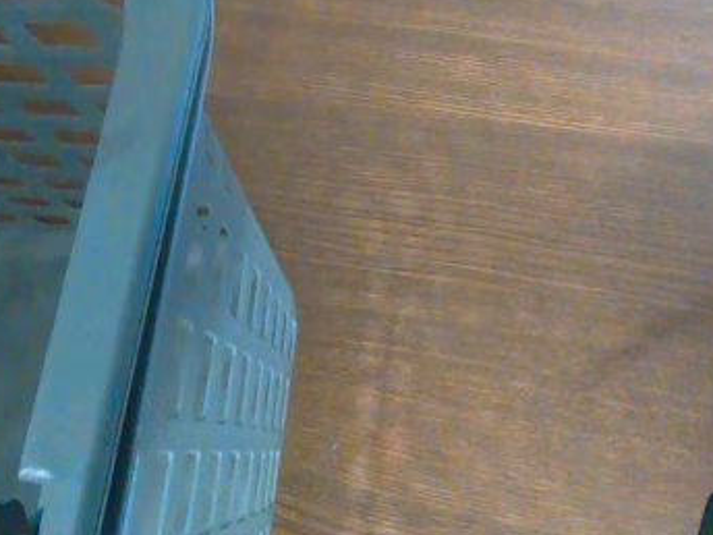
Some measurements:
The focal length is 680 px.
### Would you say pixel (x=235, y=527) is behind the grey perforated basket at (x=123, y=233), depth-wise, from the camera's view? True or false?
True

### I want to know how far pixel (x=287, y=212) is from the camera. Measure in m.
0.431 metres

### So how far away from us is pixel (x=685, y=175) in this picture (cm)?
39.3 centimetres

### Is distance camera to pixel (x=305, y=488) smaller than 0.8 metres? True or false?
True

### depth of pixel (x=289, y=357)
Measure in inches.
15.2 inches

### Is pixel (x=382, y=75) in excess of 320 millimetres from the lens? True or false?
True

